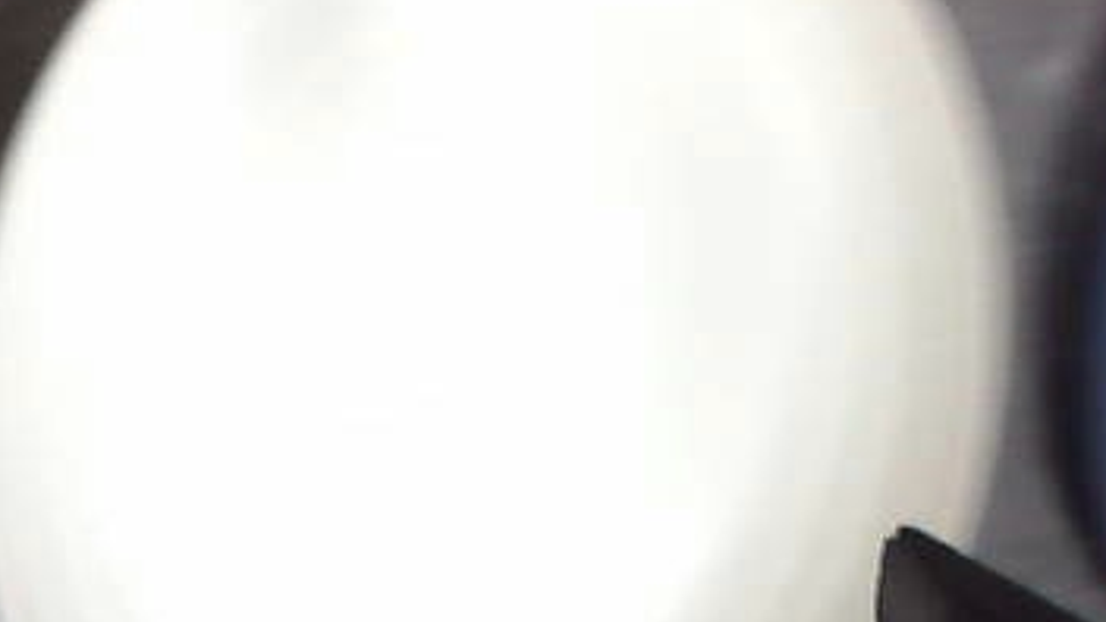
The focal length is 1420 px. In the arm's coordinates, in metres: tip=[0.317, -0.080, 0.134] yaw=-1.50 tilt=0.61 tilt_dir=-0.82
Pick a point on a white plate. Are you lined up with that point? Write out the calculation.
White plate: at (485, 318)
Where the gripper would land if it went straight down: (63, 445)
Error right in the image ≈ 0.080 m
Error up in the image ≈ 0.016 m
Image right, in the arm's axes = (cos(yaw), sin(yaw)) = (cos(-1.50), sin(-1.50)) = (0.071, -0.997)
Image up, in the arm's axes = (-sin(yaw), cos(yaw)) = (0.997, 0.071)
Move = error right × image right + error up × image up = 0.080 × (0.071, -0.997) + 0.016 × (0.997, 0.071) = (0.022, -0.079) m
Target = tip + move = (0.317, -0.080) + (0.022, -0.079) = (0.339, -0.159) m
Length of the move = √(0.022² + (-0.079)²) = 0.082 m
Lined up (within 0.02 m)? 0.082 ≥ 0.02, so no
